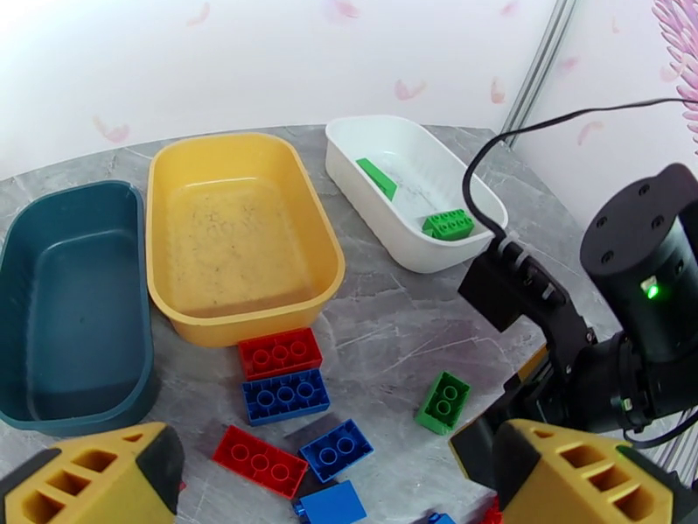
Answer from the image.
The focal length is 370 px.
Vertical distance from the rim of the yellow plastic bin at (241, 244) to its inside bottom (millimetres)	61
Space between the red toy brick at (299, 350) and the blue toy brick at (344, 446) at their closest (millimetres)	51
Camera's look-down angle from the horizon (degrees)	48
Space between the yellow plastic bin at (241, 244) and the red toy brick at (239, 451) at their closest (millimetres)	66
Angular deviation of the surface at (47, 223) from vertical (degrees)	9
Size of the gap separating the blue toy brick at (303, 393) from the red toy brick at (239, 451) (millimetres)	9
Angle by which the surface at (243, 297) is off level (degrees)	0
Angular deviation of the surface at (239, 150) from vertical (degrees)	7
